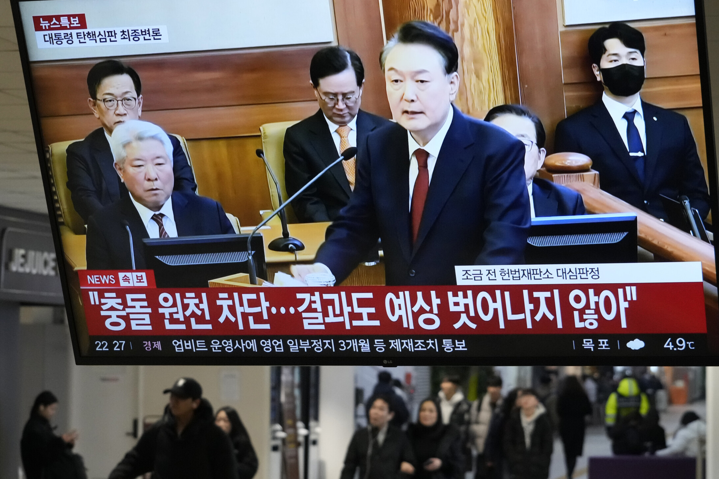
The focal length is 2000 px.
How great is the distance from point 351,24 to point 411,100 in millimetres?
283

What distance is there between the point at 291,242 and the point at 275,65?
54 cm

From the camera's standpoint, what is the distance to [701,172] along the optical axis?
5.31m

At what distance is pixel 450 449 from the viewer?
637 inches

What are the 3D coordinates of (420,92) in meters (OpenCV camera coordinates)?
(0.17, -0.41, 5.61)

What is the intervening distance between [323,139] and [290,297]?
0.51 metres

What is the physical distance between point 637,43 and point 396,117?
0.75m

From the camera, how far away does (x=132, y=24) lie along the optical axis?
18.8 ft

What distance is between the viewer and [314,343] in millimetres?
5972

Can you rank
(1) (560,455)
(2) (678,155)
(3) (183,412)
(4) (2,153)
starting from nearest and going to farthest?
(2) (678,155) < (3) (183,412) < (4) (2,153) < (1) (560,455)

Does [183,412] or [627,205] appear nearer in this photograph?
[627,205]

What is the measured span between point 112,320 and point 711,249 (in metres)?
1.94

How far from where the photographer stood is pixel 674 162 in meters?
5.36

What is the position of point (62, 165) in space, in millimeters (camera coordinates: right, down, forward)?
(-902, -226, 6093)

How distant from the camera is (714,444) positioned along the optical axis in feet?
58.7

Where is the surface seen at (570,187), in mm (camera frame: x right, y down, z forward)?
(580, -143, 5502)

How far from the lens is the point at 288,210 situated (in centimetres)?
584

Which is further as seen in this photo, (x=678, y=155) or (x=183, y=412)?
(x=183, y=412)

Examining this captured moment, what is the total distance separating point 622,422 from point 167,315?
67.0 feet

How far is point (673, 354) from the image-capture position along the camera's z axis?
18.1 feet

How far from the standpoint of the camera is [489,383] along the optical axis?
2062cm

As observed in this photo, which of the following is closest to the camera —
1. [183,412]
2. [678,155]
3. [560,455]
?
[678,155]

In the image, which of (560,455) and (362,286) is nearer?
(362,286)
